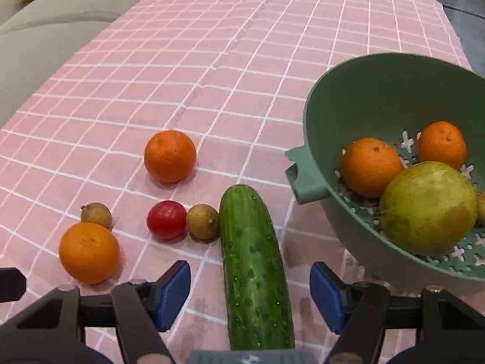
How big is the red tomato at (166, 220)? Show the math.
Real span ≈ 2.7 cm
Endpoints: (166, 200), (166, 239)
Span in pixels = 239 - 200 = 39 px
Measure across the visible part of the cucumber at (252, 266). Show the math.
Real span ≈ 3.3 cm
Endpoints: (224, 269), (282, 264)
Span in pixels = √((282 - 224)² + (269 - 264)²) = 58 px
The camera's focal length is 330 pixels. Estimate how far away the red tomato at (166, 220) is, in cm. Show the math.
Distance from the camera = focal length · real span / span in pixels = 330 · 2.7 / 39 = 22.8 cm
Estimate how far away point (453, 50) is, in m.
0.393
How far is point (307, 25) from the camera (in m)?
0.435
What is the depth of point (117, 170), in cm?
27.7
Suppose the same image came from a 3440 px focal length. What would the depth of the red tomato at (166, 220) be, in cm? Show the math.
Distance from the camera = focal length · real span / span in pixels = 3440 · 2.7 / 39 = 238.2 cm
